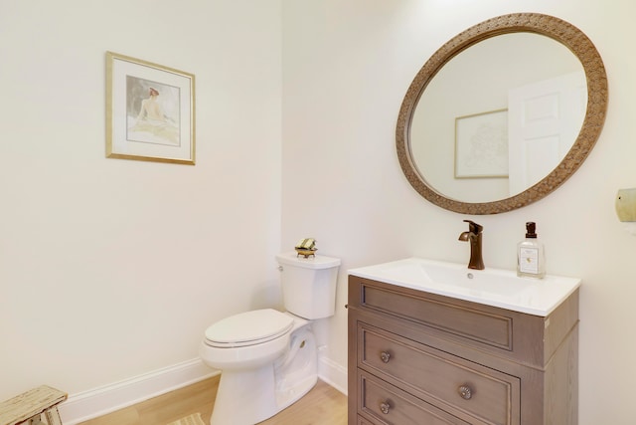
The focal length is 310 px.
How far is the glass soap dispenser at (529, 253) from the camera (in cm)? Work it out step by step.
Edges: (531, 221), (531, 277)
True size ≈ 19.9 cm
Size in the image = 277 - 221 = 56 px
Distance from the camera = focal length * true size / size in the image = 310 * 19.9 / 56 = 110.2 cm
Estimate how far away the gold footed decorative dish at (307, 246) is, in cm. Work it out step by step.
Edges: (294, 248), (316, 248)
True size ≈ 13.8 cm
Size in the image = 316 - 294 = 22 px
Distance from the camera = focal length * true size / size in the image = 310 * 13.8 / 22 = 194.5 cm
